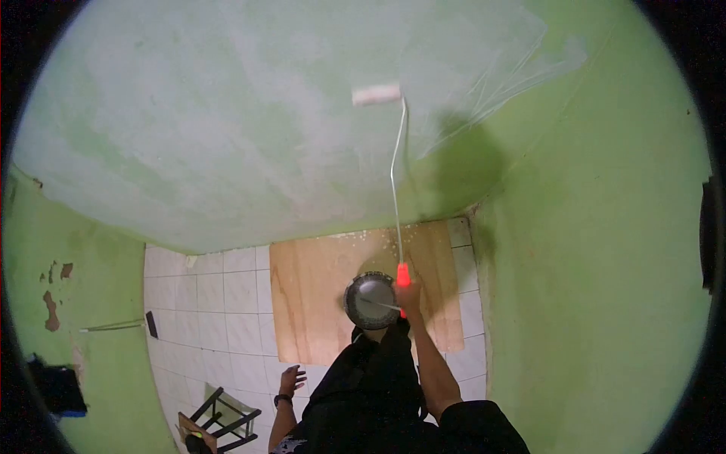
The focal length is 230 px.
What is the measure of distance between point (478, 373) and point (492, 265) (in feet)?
2.379

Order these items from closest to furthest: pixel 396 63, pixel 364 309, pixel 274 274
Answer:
pixel 396 63 < pixel 364 309 < pixel 274 274

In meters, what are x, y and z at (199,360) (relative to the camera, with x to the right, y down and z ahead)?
(-1.352, 1.033, 1.378)

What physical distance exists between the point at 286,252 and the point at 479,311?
1.351m

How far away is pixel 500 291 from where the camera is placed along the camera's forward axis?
1123mm

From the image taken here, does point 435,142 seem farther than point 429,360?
Yes

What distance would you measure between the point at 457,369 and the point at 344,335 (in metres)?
0.765

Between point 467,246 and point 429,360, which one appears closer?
point 429,360

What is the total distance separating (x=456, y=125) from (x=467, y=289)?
107.3 cm

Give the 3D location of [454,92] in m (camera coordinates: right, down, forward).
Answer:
(0.235, -0.364, 0.479)

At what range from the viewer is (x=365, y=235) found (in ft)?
5.034

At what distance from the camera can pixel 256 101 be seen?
16.84 inches

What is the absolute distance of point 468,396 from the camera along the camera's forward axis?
111.1 centimetres

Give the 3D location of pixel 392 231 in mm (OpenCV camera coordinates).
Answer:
(196, -27, 1514)

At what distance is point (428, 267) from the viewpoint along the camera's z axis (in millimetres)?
1432

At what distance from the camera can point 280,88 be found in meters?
0.412

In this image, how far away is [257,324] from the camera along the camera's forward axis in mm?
1415

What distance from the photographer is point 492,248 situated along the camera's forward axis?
3.912ft

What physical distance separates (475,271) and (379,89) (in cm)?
130.1

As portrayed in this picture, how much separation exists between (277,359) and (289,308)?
386 millimetres

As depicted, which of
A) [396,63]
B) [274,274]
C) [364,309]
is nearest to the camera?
[396,63]

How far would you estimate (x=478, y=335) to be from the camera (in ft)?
4.114

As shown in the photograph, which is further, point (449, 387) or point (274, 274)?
point (274, 274)
